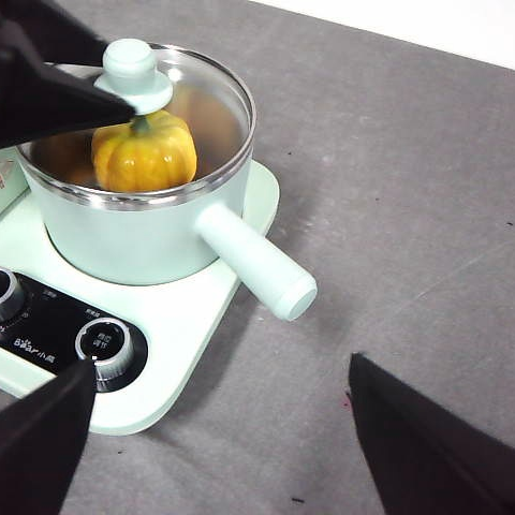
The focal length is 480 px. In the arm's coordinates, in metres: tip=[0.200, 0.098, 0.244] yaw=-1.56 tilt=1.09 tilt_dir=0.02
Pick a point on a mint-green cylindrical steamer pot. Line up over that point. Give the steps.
Mint-green cylindrical steamer pot: at (143, 231)
Going straight down, the gripper lands: below the picture
Error right in the picture ~ -0.049 m
Error up in the picture ~ 0.146 m
Picture right, in the arm's axes = (cos(yaw), sin(yaw)) = (cos(-1.56), sin(-1.56)) = (0.011, -1.000)
Picture up, in the arm's axes = (-sin(yaw), cos(yaw)) = (1.000, 0.011)
Move = error right * picture right + error up * picture up = -0.049 * (0.011, -1.000) + 0.146 * (1.000, 0.011) = (0.145, 0.051) m
Goal = tip + move = (0.200, 0.098) + (0.145, 0.051) = (0.345, 0.149) m
Length of the move = sqrt(0.145**2 + 0.051**2) = 0.154 m
Already lined up (within 0.02 m)? 0.154 >= 0.02, so no
